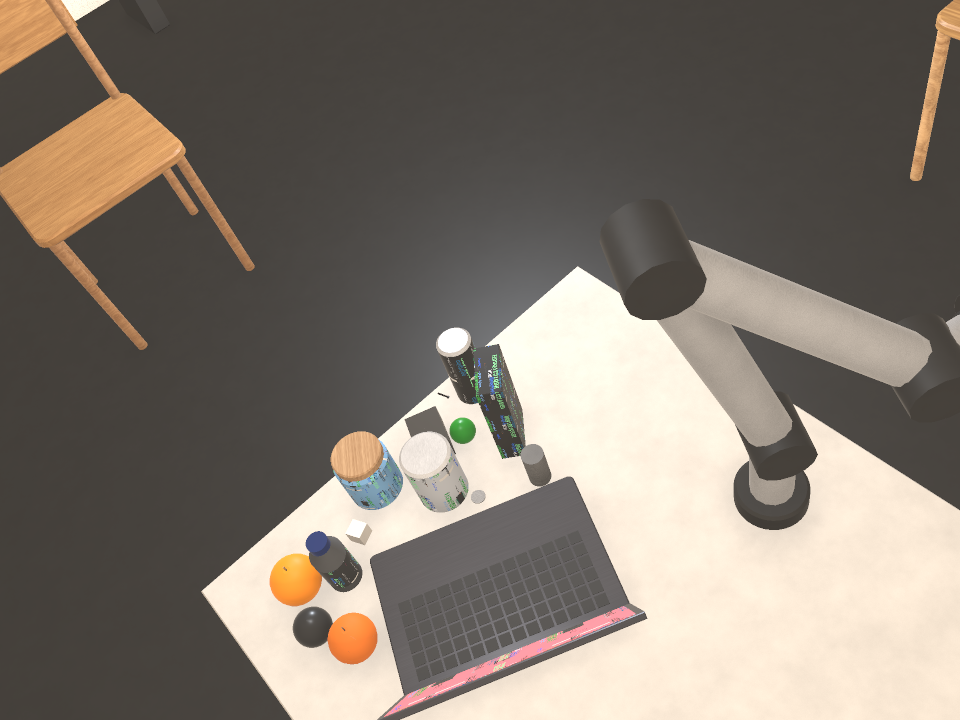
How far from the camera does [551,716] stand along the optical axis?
109.5 cm

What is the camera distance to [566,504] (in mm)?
1245

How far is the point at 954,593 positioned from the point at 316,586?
31.76 inches

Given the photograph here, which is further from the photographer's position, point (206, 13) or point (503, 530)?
point (206, 13)

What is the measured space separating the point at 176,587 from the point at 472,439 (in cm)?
109.0

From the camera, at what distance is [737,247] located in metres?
2.289

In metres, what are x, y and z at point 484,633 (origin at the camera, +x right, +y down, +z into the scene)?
(0.006, 0.353, 1.163)

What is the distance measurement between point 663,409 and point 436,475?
351 millimetres

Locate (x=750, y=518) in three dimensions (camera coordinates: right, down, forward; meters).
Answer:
(0.350, 0.205, 1.165)

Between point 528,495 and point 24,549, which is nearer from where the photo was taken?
point 528,495

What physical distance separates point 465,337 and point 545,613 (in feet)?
1.317

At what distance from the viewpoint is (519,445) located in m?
1.299

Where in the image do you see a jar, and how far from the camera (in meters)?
(366, 470), 1.249 meters

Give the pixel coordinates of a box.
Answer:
(499,400)

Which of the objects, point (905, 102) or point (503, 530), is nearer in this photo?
point (503, 530)

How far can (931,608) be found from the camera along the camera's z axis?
1067 mm

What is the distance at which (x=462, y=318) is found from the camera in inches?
93.05

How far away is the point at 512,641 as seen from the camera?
1.148 m

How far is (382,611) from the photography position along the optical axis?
1217 millimetres
